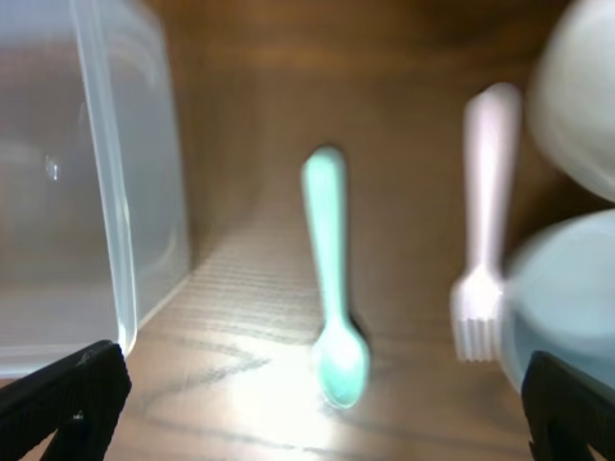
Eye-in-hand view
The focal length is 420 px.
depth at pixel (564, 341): 255 mm
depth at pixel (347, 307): 268 mm
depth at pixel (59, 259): 284 mm
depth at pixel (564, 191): 241 mm
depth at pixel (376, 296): 265 mm
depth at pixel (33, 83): 265 mm
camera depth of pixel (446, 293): 259 mm
